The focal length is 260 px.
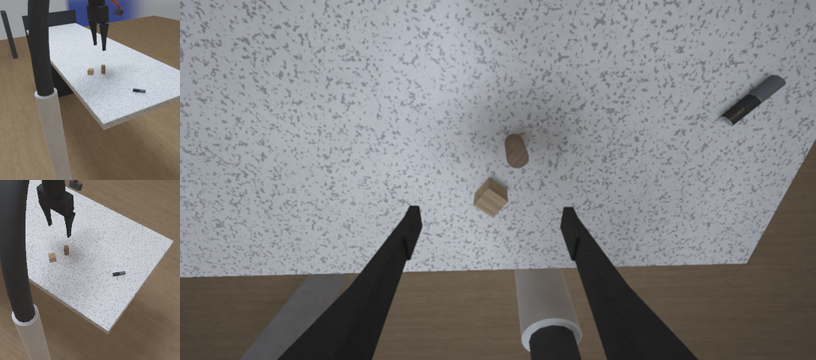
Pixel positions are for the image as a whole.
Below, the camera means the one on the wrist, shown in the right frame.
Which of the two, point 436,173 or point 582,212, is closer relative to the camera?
point 436,173

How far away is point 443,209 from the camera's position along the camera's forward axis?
0.987 feet

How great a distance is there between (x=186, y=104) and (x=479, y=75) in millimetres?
277

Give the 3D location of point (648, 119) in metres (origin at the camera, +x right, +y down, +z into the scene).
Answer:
(0.150, -0.061, 0.258)

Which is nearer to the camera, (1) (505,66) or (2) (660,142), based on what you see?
(1) (505,66)

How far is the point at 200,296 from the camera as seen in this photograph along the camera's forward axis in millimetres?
1528

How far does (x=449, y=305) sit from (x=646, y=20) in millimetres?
1723

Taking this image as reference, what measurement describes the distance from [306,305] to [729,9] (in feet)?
5.242

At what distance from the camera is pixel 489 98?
24.6cm

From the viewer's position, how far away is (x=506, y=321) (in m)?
1.687

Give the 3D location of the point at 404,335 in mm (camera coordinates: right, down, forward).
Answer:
(-627, 1032, 1727)

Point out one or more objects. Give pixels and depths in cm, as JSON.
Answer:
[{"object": "block", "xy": [491, 197], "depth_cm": 26.5}, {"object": "battery", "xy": [753, 100], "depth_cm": 24.0}, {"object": "cylinder", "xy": [516, 150], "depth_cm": 22.5}]

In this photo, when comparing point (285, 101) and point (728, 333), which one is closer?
point (285, 101)

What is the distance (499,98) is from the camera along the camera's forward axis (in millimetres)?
247

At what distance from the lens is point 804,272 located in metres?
1.546

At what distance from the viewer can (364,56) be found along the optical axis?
0.228 meters

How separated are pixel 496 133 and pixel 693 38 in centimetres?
19.4

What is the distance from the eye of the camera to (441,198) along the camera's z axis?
11.58 inches
